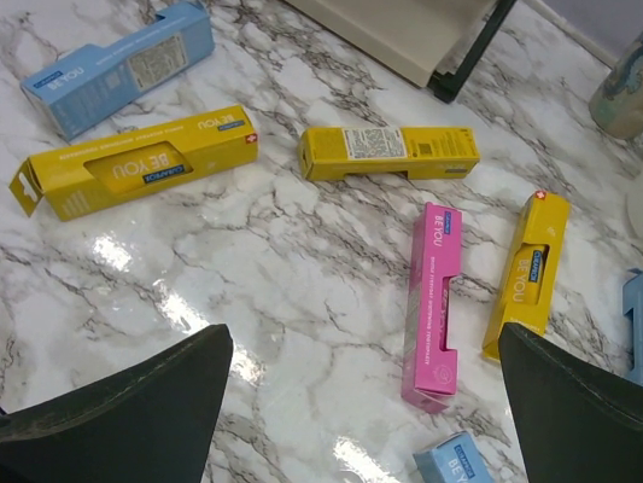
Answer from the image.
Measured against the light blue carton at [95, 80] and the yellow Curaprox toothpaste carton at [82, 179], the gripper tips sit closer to the yellow Curaprox toothpaste carton.
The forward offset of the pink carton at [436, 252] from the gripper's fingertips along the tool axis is eighteen centimetres.
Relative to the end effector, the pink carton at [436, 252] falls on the right.
